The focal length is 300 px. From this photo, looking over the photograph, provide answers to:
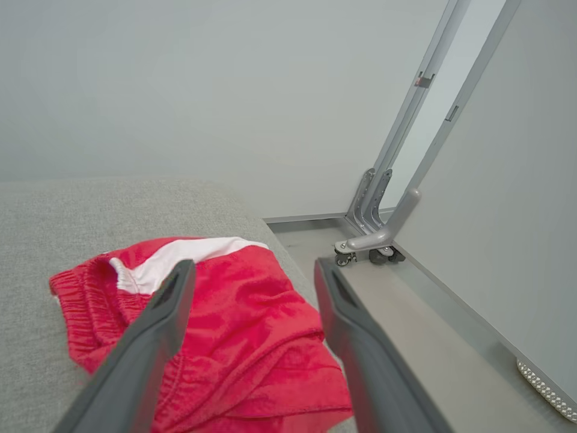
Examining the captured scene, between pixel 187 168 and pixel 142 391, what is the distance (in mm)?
661

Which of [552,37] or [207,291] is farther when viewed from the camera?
[552,37]

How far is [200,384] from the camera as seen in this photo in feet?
0.423

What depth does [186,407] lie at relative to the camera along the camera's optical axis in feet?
0.394

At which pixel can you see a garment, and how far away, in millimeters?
(239,324), 171 millimeters

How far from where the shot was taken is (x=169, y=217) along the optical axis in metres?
0.293

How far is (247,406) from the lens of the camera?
0.471ft

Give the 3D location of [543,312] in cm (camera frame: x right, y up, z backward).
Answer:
(47.1, -17.8, -58.1)

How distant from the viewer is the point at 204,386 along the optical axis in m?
0.129

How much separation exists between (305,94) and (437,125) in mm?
426

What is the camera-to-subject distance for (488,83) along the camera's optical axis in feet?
2.126

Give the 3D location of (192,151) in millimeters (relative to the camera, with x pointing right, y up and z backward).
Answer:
(-216, 146, -654)

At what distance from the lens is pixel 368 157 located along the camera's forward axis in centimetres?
90.3

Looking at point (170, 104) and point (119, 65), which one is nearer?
point (119, 65)

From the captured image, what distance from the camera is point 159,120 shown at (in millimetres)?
586

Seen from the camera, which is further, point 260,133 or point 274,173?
point 274,173

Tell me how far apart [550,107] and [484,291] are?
366 millimetres

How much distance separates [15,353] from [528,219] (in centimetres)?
75.7
